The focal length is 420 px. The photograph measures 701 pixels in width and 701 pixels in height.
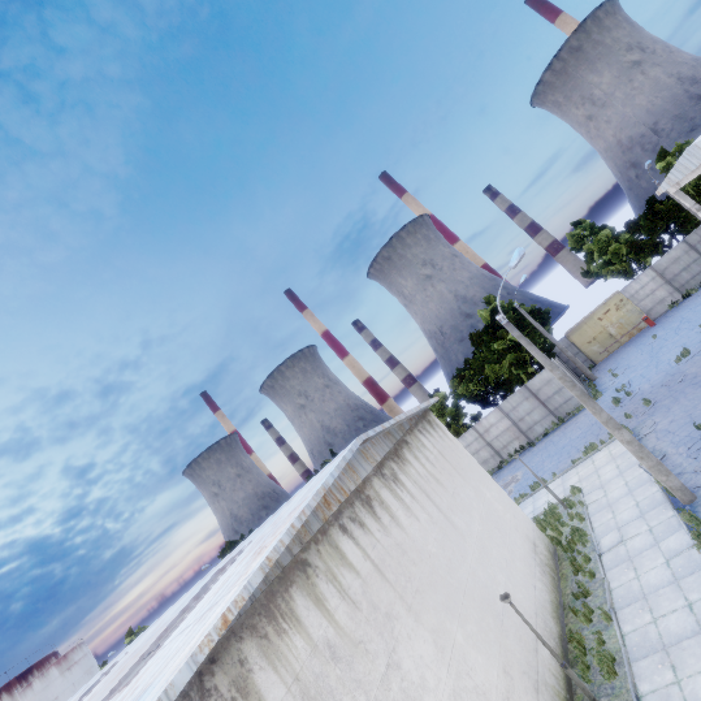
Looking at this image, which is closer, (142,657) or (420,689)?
(420,689)

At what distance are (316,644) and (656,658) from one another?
30.8ft

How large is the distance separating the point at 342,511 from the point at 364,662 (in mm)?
3209

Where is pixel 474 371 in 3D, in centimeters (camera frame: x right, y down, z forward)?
(1200, 202, 4137)

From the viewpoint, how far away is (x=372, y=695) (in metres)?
7.78

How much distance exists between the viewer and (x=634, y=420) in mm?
23786

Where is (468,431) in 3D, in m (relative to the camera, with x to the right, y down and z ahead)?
(10.02, 6.86, 36.23)

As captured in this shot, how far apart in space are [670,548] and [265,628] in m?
13.5

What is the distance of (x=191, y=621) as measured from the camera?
27.2 ft

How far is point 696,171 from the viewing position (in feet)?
70.1

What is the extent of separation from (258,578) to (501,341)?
3423 centimetres

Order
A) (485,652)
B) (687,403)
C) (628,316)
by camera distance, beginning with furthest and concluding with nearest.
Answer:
1. (628,316)
2. (687,403)
3. (485,652)

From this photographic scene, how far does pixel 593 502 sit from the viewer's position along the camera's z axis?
19723 millimetres

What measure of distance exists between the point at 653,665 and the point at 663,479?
6307 millimetres

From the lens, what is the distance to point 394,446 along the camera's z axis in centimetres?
1513

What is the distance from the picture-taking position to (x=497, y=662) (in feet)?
35.4

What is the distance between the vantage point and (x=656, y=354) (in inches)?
1185

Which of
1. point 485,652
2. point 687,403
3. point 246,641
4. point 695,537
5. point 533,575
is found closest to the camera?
point 246,641

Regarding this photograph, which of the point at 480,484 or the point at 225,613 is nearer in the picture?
the point at 225,613

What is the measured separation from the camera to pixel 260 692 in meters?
6.48

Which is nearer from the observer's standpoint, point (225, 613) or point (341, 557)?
point (225, 613)

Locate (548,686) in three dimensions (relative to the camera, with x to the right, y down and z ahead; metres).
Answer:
(5.21, 8.89, 11.57)

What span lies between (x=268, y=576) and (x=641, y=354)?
34.1 meters
